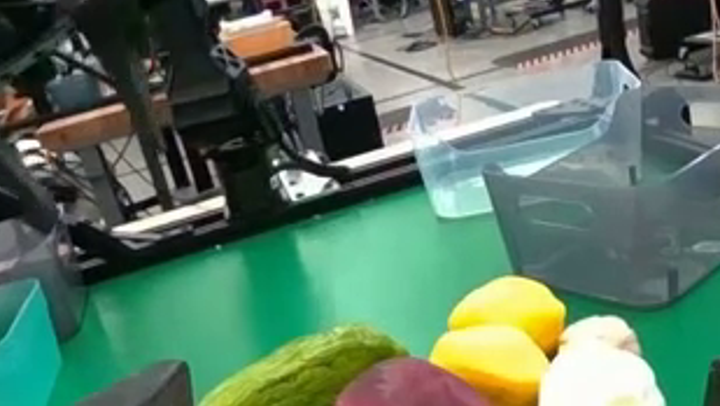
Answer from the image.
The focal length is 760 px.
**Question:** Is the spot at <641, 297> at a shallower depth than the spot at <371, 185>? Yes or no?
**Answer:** Yes.

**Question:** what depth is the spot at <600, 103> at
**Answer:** 75.2 cm.

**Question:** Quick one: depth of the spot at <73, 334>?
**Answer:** 66.9 cm.

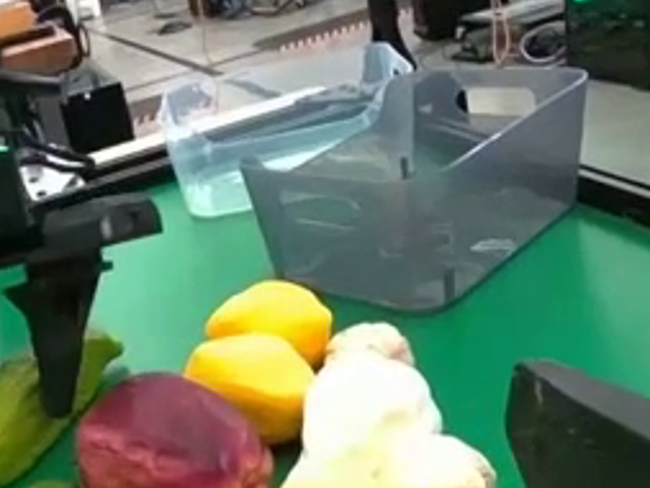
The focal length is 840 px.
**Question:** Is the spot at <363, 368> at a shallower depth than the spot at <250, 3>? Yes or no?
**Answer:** Yes.

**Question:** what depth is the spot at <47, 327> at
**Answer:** 38.1 cm.

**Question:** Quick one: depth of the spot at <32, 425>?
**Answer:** 39.3 cm.

